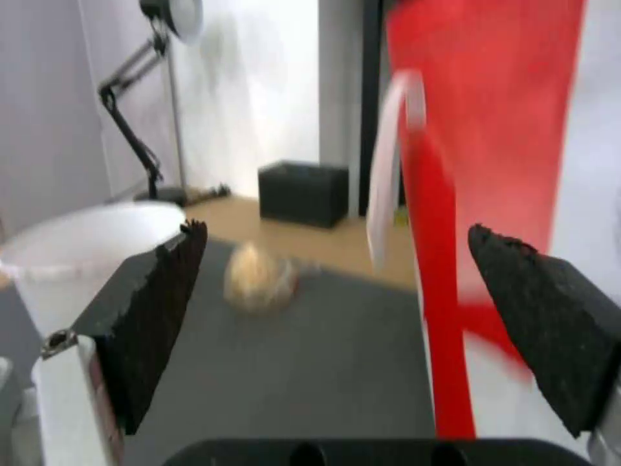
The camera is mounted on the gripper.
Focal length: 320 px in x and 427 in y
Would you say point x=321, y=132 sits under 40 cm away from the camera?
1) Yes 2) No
2
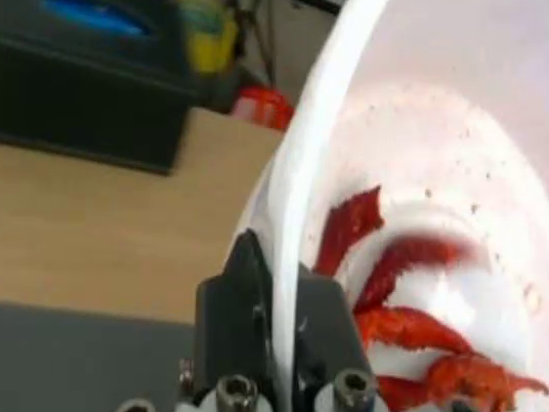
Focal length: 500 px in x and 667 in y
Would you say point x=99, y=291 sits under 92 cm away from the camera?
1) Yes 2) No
1
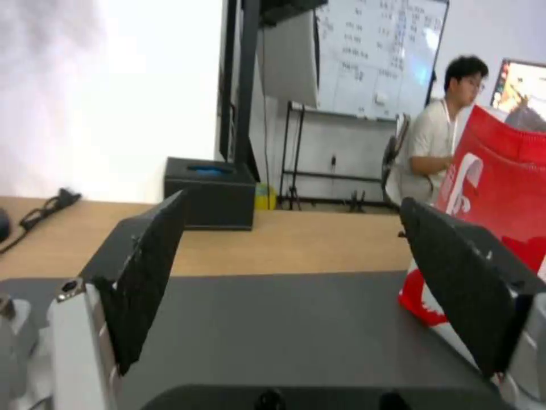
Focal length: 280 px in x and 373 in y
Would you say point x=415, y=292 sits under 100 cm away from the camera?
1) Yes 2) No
1
